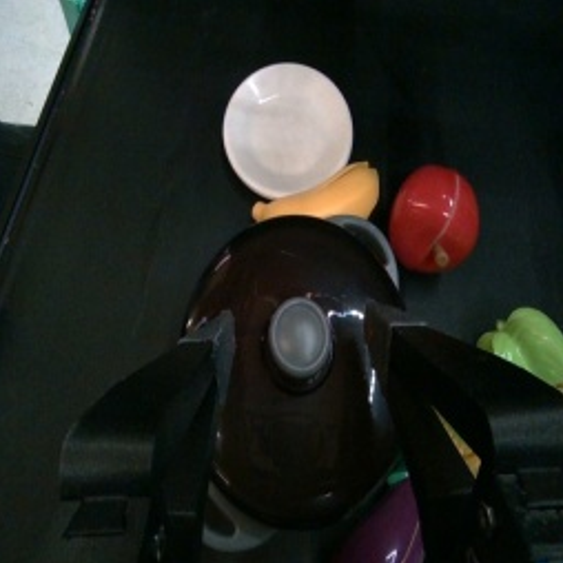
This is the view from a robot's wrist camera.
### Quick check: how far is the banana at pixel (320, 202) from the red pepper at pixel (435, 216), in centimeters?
7 cm.

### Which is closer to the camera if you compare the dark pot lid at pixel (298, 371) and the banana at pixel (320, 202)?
The dark pot lid.

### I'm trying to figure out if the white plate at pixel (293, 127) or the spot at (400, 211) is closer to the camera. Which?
The spot at (400, 211).

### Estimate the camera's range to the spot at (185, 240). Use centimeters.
25 cm.

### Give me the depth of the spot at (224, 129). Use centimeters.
27 cm.

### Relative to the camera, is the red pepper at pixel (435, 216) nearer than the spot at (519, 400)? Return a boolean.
False

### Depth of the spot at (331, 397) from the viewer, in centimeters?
14 cm.

